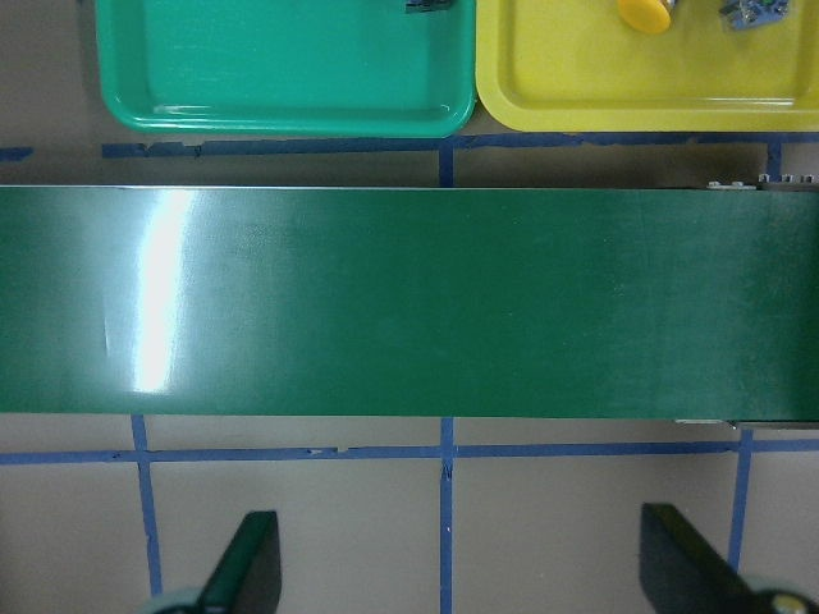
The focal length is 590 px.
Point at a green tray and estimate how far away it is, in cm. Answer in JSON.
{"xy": [269, 67], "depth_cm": 41.5}
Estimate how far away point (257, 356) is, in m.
0.386
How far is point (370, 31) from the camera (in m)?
0.410
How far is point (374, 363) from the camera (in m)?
0.386
